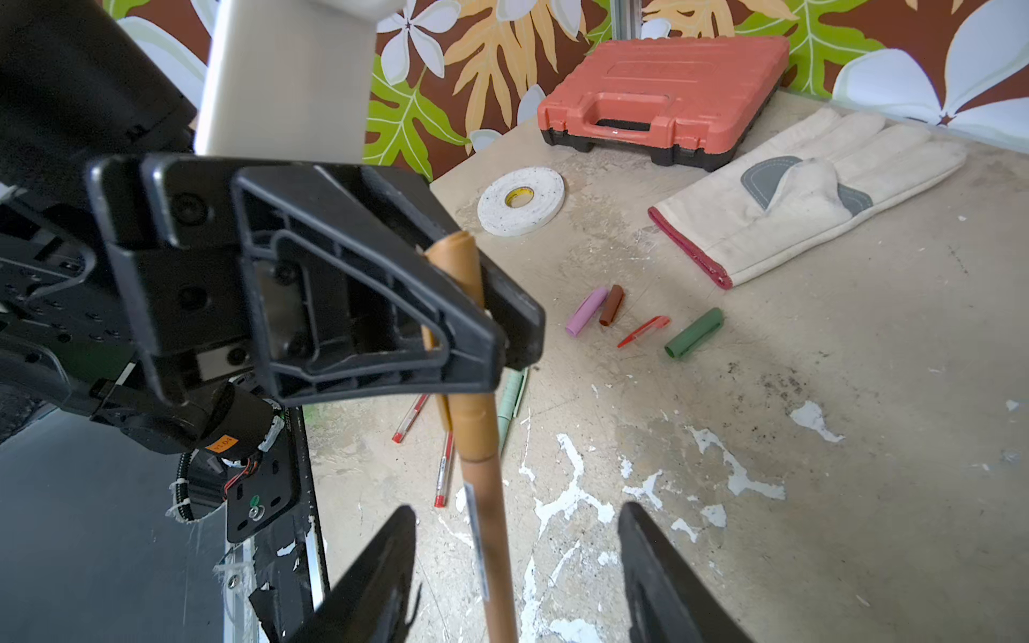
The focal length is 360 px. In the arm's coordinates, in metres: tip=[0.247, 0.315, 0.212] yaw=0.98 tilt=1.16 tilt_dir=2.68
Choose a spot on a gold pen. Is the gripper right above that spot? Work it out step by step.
Gold pen: at (484, 528)
Going straight down, the gripper lands at: (594, 593)
Gap right in the picture ≈ -0.012 m
Gap up in the picture ≈ 0.002 m
Picture right, in the arm's axes = (cos(yaw), sin(yaw)) = (cos(0.98), sin(0.98)) = (0.557, 0.830)
Picture up, in the arm's axes = (-sin(yaw), cos(yaw)) = (-0.830, 0.557)
Move = gap right × picture right + gap up × picture up = -0.012 × (0.557, 0.830) + 0.002 × (-0.830, 0.557) = (-0.008, -0.009) m
Goal = tip + move = (0.247, 0.315) + (-0.008, -0.009) = (0.239, 0.306) m
Distance to move = √((-0.008)² + (-0.009)²) = 0.012 m
Lined up (within 0.02 m)? 0.012 < 0.02, so yes
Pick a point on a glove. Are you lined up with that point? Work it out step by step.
Glove: at (806, 207)
Going straight down, the gripper lands at: (594, 593)
Gap right in the picture ≈ 0.236 m
Gap up in the picture ≈ 0.275 m
Picture right, in the arm's axes = (cos(yaw), sin(yaw)) = (cos(0.98), sin(0.98)) = (0.557, 0.830)
Picture up, in the arm's axes = (-sin(yaw), cos(yaw)) = (-0.830, 0.557)
Move = gap right × picture right + gap up × picture up = 0.236 × (0.557, 0.830) + 0.275 × (-0.830, 0.557) = (-0.097, 0.349) m
Goal = tip + move = (0.247, 0.315) + (-0.097, 0.349) = (0.150, 0.664) m
Distance to move = √((-0.097)² + 0.349²) = 0.362 m
Lined up (within 0.02 m)? 0.362 ≥ 0.02, so no
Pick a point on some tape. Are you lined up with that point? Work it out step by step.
Tape: at (521, 199)
Going straight down, the gripper lands at: (594, 593)
Gap right in the picture ≈ -0.043 m
Gap up in the picture ≈ 0.411 m
Picture right, in the arm's axes = (cos(yaw), sin(yaw)) = (cos(0.98), sin(0.98)) = (0.557, 0.830)
Picture up, in the arm's axes = (-sin(yaw), cos(yaw)) = (-0.830, 0.557)
Move = gap right × picture right + gap up × picture up = -0.043 × (0.557, 0.830) + 0.411 × (-0.830, 0.557) = (-0.365, 0.193) m
Goal = tip + move = (0.247, 0.315) + (-0.365, 0.193) = (-0.118, 0.508) m
Distance to move = √((-0.365)² + 0.193²) = 0.413 m
Lined up (within 0.02 m)? 0.413 ≥ 0.02, so no
